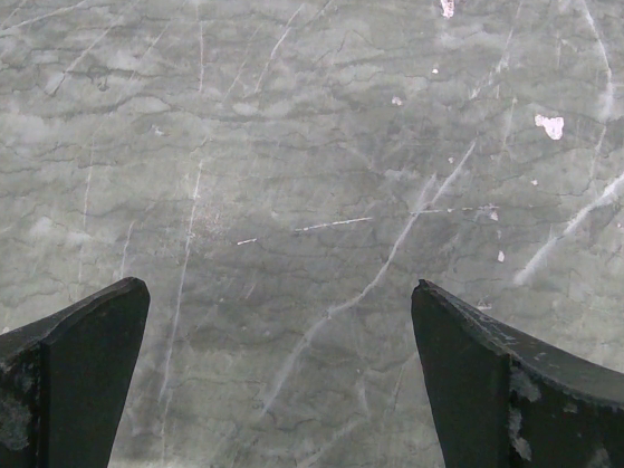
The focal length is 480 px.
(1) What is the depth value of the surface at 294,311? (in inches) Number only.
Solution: 6.8
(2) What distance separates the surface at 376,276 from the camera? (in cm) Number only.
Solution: 17.7
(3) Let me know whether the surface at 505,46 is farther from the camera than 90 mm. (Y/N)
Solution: Y
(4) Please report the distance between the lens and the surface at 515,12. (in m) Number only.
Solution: 0.215
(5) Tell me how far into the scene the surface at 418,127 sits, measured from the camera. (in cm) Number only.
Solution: 19.6
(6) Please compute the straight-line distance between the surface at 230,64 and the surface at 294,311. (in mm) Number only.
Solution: 108
